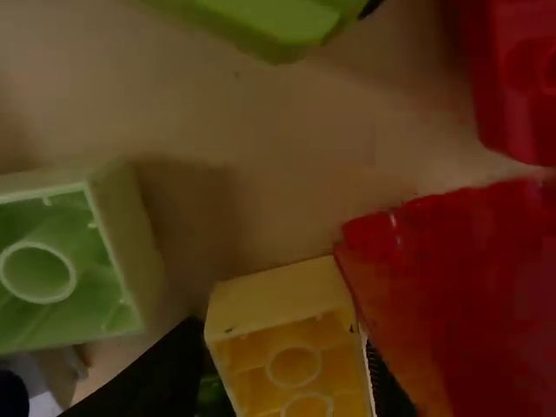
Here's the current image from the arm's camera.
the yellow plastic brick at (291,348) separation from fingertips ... 1.5 cm
